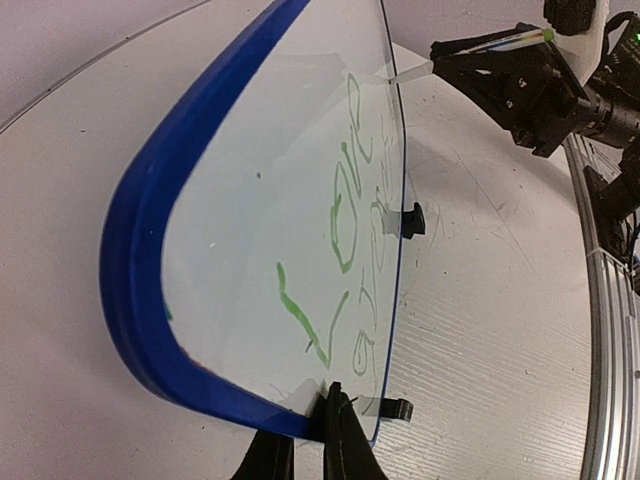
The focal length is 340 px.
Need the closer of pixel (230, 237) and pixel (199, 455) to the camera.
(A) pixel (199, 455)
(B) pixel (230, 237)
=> (B) pixel (230, 237)
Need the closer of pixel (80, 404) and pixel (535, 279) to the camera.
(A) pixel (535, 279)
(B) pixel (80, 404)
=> (B) pixel (80, 404)
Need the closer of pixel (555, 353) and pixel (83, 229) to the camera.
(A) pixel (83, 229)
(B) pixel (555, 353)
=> (A) pixel (83, 229)
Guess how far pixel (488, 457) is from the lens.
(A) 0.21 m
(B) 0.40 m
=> (A) 0.21 m
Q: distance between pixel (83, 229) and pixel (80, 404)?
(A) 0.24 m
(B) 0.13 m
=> (B) 0.13 m
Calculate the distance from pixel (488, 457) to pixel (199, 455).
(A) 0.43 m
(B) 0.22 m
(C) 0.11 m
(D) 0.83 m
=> (B) 0.22 m
